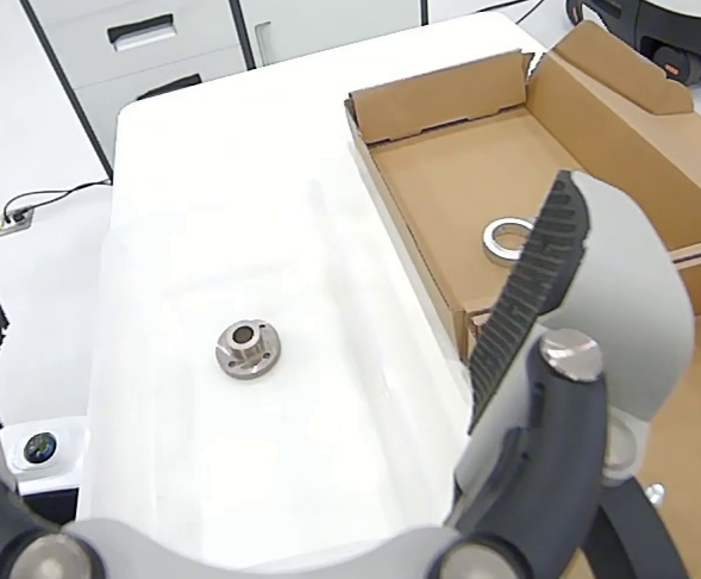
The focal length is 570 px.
At what distance from the camera does point (36, 89) appear in centimeters?
218.8
Point (43, 304) farther than point (451, 303) by in centimeters?
95.1
Which is nearer to us in this shot, point (387, 2) or point (167, 134)?
point (167, 134)
